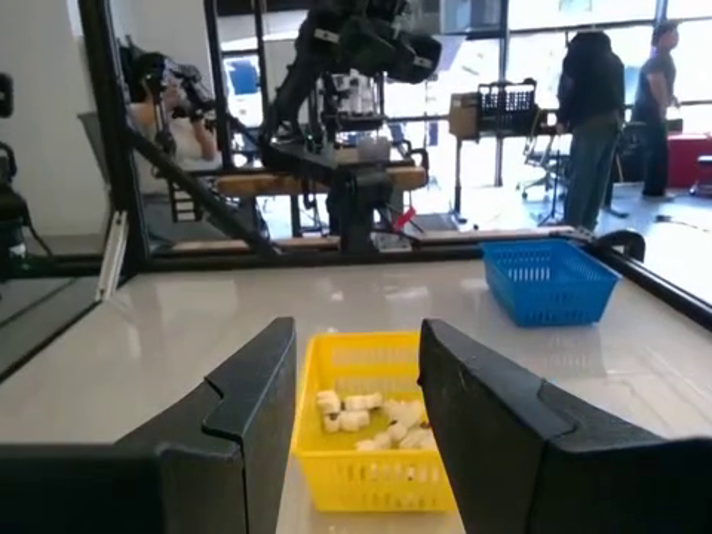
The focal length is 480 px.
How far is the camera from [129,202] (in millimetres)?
739

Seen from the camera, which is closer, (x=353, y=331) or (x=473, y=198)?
(x=353, y=331)

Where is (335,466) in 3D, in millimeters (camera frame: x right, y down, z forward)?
(-13, 121, 295)

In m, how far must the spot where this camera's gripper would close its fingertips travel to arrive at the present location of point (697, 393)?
0.45

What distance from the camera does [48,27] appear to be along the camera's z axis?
292.1cm

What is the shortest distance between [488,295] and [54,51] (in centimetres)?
341.9

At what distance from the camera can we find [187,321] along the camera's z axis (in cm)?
64.6

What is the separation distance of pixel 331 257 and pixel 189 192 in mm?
261

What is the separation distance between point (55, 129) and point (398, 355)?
347.9 centimetres

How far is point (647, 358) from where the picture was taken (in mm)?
499

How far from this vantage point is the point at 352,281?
766 millimetres

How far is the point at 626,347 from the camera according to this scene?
1.721 feet

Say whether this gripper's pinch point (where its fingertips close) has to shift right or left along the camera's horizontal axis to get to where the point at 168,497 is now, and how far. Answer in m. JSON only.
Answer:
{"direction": "left", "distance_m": 0.017}

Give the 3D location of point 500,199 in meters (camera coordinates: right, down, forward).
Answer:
(0.931, -0.438, 3.217)

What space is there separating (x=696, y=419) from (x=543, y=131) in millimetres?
2757

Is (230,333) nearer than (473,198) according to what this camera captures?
Yes

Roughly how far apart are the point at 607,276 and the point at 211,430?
56.4 centimetres

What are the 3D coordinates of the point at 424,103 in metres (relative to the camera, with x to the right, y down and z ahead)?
(0.421, -1.012, 3.029)

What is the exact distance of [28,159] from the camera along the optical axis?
10.146 ft

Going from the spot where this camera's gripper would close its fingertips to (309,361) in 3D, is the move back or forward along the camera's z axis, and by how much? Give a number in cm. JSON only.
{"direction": "forward", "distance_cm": 25.9}

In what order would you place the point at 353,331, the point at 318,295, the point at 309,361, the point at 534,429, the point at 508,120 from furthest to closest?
the point at 508,120
the point at 318,295
the point at 353,331
the point at 309,361
the point at 534,429

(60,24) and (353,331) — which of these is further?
(60,24)

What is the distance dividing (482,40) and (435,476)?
3414 millimetres

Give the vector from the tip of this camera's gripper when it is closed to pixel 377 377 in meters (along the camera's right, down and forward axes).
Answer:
(0.015, 0.075, 0.304)

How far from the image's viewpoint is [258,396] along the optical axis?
2.73 inches

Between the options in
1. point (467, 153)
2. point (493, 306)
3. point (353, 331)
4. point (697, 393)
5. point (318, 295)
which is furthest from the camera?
point (467, 153)

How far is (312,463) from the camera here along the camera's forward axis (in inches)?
11.60
